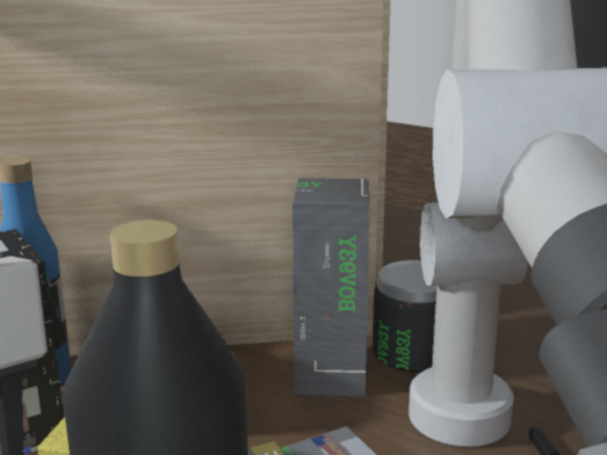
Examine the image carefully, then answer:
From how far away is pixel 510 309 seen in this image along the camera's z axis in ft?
3.296

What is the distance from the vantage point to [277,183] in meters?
0.867

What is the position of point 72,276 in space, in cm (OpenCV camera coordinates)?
(-24.3, 5.2, 87.4)

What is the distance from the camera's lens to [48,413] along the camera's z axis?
0.735 metres

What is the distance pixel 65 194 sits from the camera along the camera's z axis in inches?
33.16

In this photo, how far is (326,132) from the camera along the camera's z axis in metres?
0.854

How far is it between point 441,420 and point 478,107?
0.429 meters

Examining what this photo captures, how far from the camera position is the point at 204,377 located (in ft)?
1.239

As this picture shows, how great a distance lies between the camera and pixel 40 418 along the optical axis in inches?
28.81

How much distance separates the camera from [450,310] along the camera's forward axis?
0.720m

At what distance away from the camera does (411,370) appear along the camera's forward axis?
33.92 inches

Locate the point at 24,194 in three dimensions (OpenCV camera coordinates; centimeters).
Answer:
(-26.3, -3.1, 78.4)

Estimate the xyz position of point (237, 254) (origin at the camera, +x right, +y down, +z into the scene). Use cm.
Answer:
(-7.1, 2.9, 88.8)

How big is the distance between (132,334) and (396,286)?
19.76 inches

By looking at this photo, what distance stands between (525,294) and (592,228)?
0.737 m
